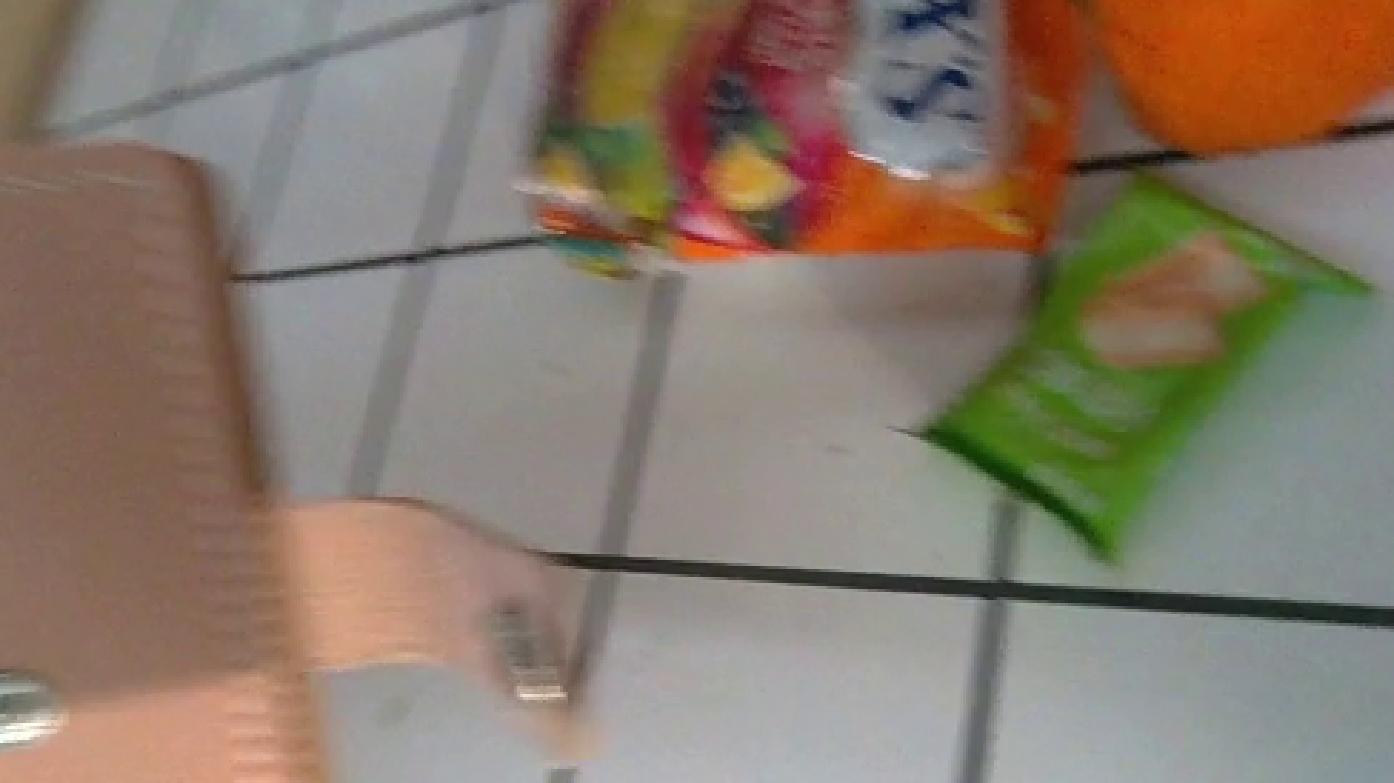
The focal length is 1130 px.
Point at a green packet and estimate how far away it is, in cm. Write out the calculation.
Position in the image: (1172, 290)
Edge pixels: (1029, 495), (1256, 230)
Apparent size = √((1256 - 1029)² + (495 - 230)²) = 349 px
Real size ≈ 6.5 cm
Distance = focal length · real size / apparent size = 1130 · 6.5 / 349 = 21.0 cm
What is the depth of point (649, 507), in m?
0.291
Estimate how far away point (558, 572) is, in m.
0.301
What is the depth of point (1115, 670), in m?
0.219
